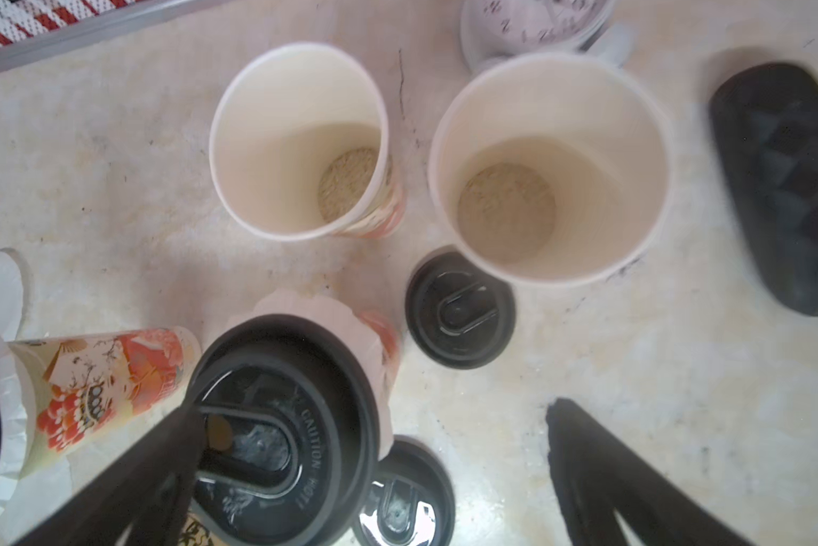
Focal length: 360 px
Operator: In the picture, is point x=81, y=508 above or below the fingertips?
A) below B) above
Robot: A
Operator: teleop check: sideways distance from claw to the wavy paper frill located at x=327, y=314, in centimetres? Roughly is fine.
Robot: Left by 2 cm
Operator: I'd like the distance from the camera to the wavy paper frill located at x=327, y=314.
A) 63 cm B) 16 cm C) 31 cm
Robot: B
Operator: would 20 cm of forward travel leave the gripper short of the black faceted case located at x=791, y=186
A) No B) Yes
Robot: A
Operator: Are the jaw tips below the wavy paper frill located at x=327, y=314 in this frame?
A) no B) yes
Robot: B
